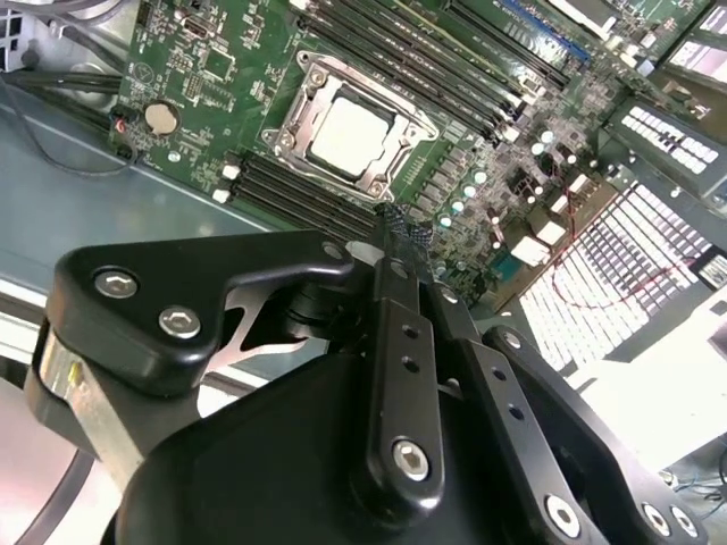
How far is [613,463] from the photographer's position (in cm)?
8.4

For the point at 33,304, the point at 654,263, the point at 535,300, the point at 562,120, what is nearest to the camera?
the point at 33,304

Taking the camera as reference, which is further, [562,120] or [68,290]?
[562,120]

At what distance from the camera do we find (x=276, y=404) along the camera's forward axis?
0.231 feet

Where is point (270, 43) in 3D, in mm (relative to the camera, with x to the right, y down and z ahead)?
(-55, -137, 271)

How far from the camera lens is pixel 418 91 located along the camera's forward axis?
0.283m

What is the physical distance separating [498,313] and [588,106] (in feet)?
0.512

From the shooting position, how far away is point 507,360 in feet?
0.328

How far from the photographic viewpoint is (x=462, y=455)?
0.250ft

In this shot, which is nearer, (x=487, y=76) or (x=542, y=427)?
(x=542, y=427)

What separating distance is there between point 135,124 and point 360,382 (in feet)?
0.954

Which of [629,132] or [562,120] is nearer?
[629,132]

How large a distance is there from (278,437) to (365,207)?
0.278 metres

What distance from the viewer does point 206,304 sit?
0.256 ft

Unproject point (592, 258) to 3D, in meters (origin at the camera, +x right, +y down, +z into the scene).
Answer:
(0.146, -0.008, 0.283)

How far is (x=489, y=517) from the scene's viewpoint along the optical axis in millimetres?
67

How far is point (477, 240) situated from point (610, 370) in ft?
0.482

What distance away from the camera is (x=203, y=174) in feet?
1.052

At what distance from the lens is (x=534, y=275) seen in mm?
326

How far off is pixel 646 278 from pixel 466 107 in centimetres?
14.7

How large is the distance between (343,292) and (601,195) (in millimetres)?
254

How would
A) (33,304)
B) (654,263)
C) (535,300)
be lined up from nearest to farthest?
1. (33,304)
2. (654,263)
3. (535,300)

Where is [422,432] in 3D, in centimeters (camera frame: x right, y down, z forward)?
(0.9, 2.4, 6.8)
